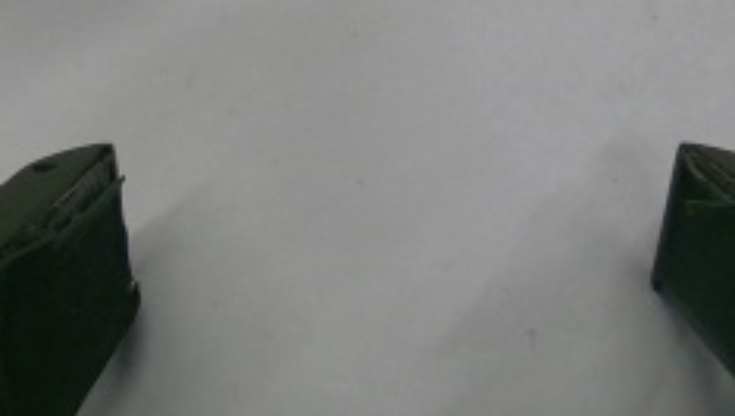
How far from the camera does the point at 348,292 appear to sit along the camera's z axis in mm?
103

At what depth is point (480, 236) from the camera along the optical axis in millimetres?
108

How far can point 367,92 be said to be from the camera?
11.8 cm

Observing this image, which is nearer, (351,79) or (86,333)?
(86,333)

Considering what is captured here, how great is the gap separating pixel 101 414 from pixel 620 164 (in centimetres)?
8.9

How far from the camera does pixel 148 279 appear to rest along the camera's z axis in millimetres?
103

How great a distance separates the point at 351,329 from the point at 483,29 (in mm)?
61

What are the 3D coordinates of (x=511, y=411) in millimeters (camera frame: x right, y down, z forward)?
(20, 29, 97)

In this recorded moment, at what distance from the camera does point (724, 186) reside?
3.18 inches

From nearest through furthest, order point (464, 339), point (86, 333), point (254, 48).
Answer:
point (86, 333)
point (464, 339)
point (254, 48)

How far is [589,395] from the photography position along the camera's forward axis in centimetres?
9.8

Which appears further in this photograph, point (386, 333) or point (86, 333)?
point (386, 333)

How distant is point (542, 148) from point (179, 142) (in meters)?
0.061

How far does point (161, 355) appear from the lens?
99 mm

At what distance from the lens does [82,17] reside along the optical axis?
0.407ft

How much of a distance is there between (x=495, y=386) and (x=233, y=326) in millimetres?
39

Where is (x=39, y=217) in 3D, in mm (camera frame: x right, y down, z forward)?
(-35, 1, 72)

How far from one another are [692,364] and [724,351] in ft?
0.061

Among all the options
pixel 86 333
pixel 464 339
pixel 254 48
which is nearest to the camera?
pixel 86 333

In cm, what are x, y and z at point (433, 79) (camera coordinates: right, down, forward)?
(1.1, -2.3, 11.9)

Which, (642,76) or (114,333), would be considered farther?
(642,76)

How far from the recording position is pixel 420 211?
10.9cm
